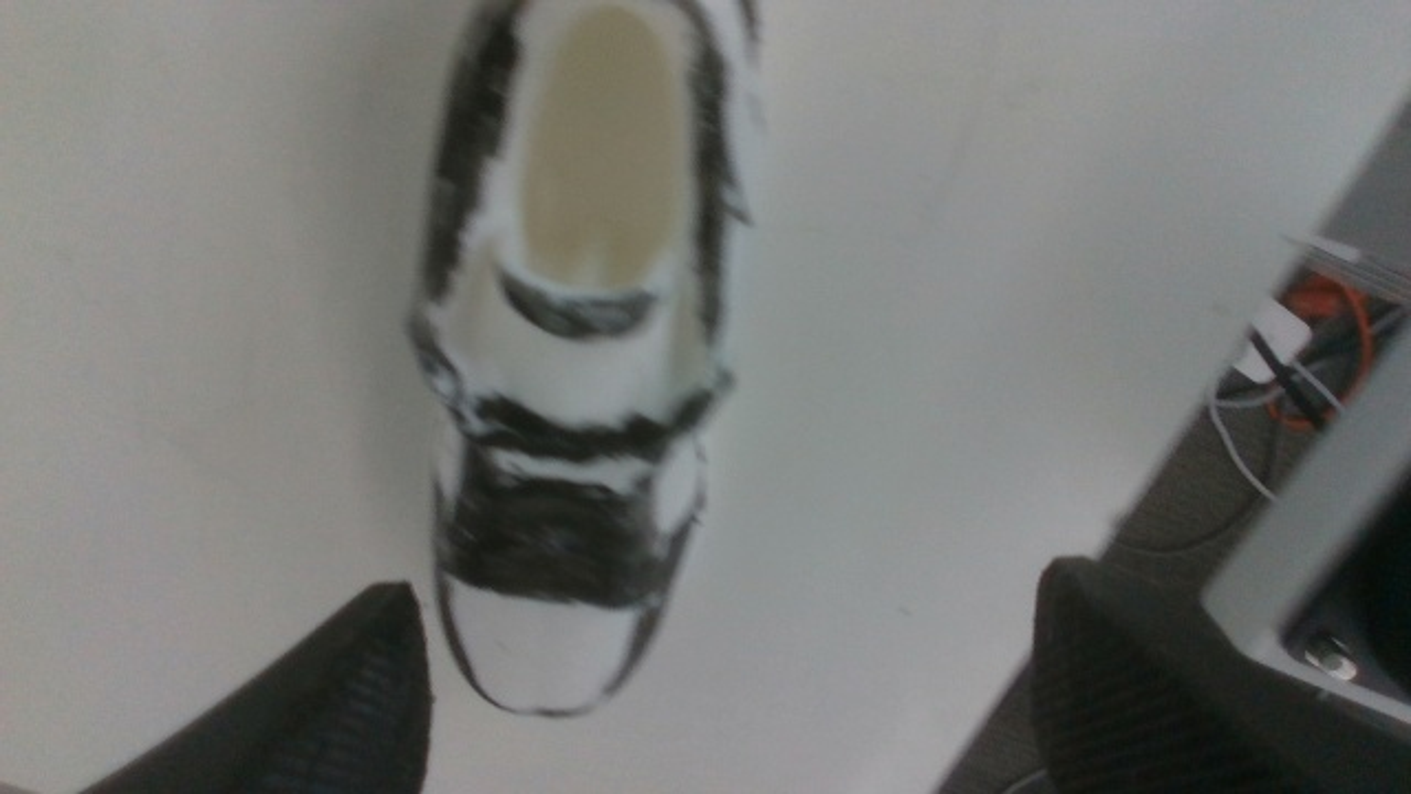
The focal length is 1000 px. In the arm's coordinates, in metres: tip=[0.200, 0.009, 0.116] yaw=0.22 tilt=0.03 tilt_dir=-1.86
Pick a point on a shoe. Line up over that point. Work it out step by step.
Shoe: pixel (569, 459)
Spot straight below the gripper: (729, 354)
Gap right in the picture ≈ -0.025 m
Gap up in the picture ≈ 0.007 m, after correcting for the viewing angle (in raw pixels, the point is below the landing spot)
Picture right, in the arm's axes = (cos(yaw), sin(yaw)) = (cos(0.22), sin(0.22)) = (0.976, 0.218)
Picture up, in the arm's axes = (-sin(yaw), cos(yaw)) = (-0.218, 0.976)
Move = gap right × picture right + gap up × picture up = -0.025 × (0.976, 0.218) + 0.007 × (-0.218, 0.976) = (-0.026, 0.001) m
Target = tip + move = (0.200, 0.009) + (-0.026, 0.001) = (0.174, 0.010) m
Length of the move = √((-0.026)² + 0.001²) = 0.026 m
Lined up before the move (within 0.02 m)? 0.026 ≥ 0.02, so no
